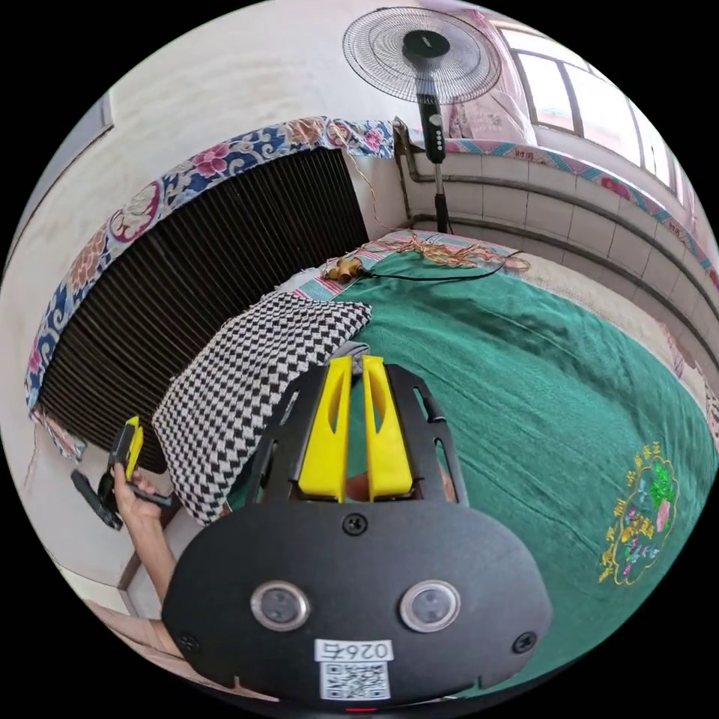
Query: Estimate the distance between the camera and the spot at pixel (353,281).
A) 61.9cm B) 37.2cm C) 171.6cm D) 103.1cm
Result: A
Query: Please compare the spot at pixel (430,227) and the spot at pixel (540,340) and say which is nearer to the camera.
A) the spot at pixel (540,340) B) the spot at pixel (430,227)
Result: A
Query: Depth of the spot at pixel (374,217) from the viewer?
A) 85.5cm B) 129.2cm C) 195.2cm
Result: A
